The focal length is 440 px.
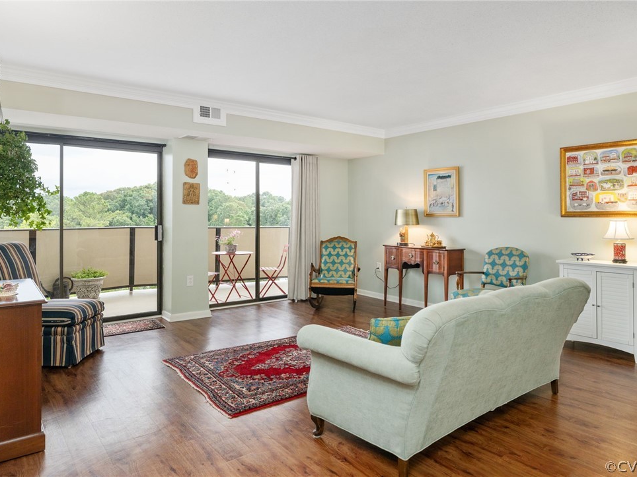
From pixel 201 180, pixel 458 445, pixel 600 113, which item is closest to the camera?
pixel 458 445

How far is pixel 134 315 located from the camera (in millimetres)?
5441

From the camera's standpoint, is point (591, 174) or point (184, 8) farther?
point (591, 174)

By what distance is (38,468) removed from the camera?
86.5 inches

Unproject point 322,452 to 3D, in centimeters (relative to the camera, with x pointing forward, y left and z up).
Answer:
(237, -2, -116)

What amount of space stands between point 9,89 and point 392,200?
475cm

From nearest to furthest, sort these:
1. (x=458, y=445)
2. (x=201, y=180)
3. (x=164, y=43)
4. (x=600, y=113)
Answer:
1. (x=458, y=445)
2. (x=164, y=43)
3. (x=600, y=113)
4. (x=201, y=180)

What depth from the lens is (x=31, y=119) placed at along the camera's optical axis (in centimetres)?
428

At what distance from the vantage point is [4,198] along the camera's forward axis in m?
2.79

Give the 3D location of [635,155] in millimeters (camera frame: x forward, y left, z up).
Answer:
(4128, -2993, 786)

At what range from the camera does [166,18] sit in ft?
9.53

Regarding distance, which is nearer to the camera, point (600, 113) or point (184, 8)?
point (184, 8)

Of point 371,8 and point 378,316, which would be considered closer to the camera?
point 371,8

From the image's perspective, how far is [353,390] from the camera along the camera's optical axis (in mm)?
2291

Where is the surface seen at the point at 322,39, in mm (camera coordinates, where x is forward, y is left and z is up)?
(3236, -27, 1471)

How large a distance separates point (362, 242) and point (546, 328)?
4472mm

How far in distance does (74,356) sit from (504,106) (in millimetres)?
5101

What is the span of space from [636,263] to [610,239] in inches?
12.7

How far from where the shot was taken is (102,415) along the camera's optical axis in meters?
2.79

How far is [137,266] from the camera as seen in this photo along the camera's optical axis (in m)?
5.46

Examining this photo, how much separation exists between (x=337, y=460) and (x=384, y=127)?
497cm

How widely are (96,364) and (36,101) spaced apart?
96.5 inches

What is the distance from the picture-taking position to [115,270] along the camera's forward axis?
529 cm
